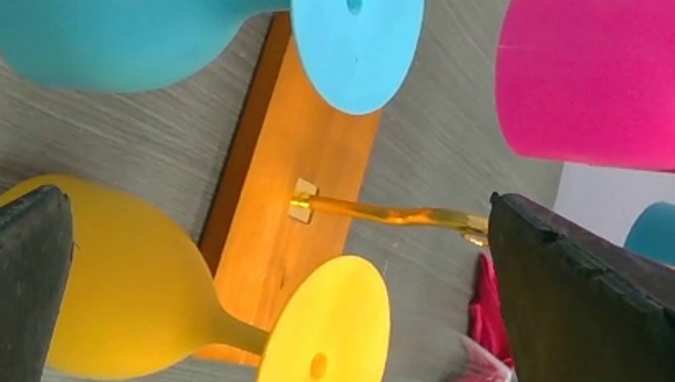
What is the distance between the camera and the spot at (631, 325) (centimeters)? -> It's 9.2 cm away.
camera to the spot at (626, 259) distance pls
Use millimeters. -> Approximately 106 mm.
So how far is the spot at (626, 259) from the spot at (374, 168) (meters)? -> 0.452 m or so.
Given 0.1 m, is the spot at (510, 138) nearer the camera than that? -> No
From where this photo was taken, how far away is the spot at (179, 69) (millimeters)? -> 269 mm from the camera.
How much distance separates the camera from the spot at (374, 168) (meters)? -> The depth is 0.557 m.
